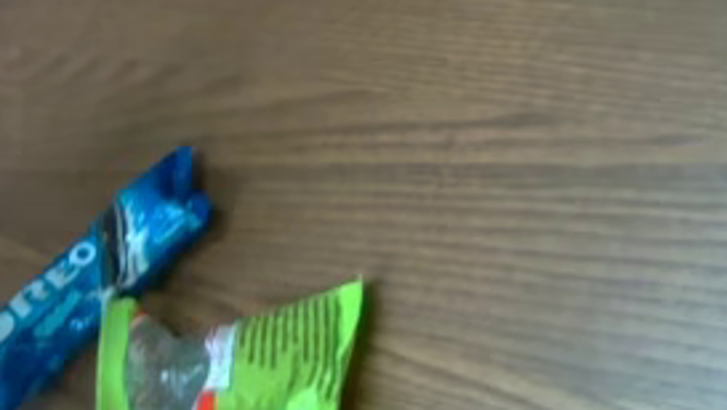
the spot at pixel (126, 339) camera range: 44.1 centimeters
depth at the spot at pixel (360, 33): 47.7 centimeters
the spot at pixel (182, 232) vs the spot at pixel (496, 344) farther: the spot at pixel (182, 232)
